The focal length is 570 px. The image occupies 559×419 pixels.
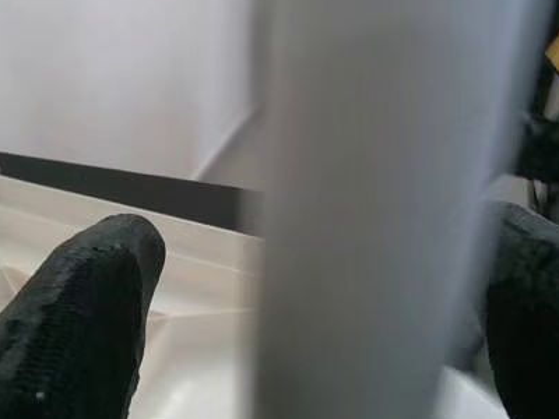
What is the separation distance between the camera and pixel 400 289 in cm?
6.8

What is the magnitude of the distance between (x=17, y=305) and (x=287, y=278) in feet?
0.108

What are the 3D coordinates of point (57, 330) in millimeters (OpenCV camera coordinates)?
(-26, 14, 67)

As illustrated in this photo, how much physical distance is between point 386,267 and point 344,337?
0.011 m

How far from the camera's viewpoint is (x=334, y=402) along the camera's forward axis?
75 millimetres

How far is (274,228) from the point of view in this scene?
0.233 ft

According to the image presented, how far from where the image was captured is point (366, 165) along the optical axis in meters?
0.063

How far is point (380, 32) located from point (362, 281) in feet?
0.094

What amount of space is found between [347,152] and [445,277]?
0.019 m

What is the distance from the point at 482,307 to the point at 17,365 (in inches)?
2.43

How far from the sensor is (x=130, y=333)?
3.23 inches

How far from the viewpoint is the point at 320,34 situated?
2.38 inches

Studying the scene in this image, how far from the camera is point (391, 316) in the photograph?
0.230 feet

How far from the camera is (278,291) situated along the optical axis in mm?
74

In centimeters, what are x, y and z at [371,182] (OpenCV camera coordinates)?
(1.0, -0.3, 6.4)

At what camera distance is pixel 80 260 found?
0.079 m

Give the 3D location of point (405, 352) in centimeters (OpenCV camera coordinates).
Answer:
(1.6, 1.8, 7.2)
